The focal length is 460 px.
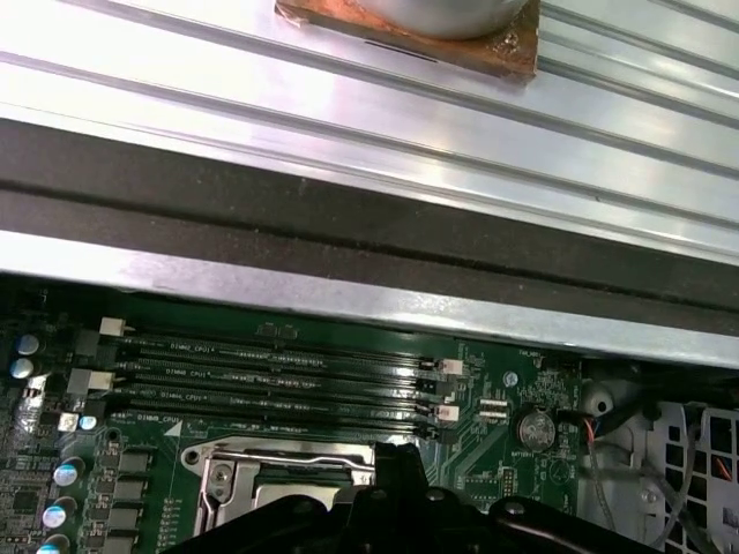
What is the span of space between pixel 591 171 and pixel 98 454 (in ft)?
1.00

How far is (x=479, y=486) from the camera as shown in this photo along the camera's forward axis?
8.69 inches

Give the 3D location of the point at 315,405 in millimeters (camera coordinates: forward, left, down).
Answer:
(204, 24, 55)

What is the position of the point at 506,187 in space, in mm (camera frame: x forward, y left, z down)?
(272, -82, -56)

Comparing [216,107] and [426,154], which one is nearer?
[216,107]

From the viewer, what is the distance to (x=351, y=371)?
0.691ft

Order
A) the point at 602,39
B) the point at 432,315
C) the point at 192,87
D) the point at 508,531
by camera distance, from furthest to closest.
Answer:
the point at 602,39
the point at 192,87
the point at 508,531
the point at 432,315

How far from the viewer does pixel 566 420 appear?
9.25 inches

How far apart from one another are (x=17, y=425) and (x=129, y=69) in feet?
0.56

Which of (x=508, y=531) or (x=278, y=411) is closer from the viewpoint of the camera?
(x=508, y=531)

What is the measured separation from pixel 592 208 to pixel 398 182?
0.13 meters

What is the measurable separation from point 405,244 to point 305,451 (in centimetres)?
15.8

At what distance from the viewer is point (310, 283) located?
63 mm

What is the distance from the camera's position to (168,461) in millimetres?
187

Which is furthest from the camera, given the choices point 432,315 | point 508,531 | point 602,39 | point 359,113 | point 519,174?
point 602,39

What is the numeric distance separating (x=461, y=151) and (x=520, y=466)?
0.574ft

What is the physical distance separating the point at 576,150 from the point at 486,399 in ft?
0.56

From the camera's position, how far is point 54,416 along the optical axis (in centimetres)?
17.9

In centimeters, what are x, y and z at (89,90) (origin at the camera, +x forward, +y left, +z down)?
(22.0, 13.6, -9.3)

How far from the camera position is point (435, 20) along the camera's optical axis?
0.818ft

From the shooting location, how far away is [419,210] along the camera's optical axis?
66mm

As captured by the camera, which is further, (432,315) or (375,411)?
(375,411)

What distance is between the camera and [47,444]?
177 mm
